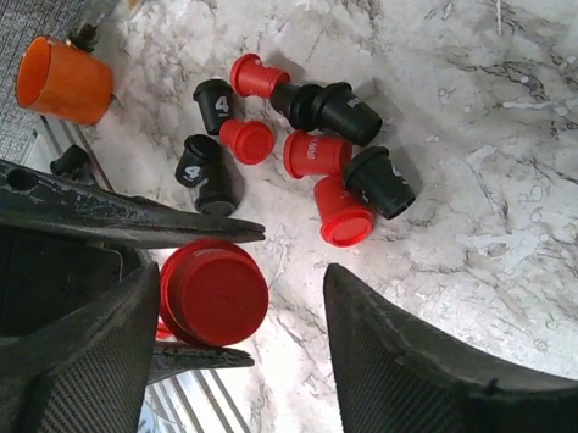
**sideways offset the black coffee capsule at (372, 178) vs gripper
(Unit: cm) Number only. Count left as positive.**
-8.3

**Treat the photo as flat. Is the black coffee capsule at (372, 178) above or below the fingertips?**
above

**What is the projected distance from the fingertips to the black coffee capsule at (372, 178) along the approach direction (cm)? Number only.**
13.3

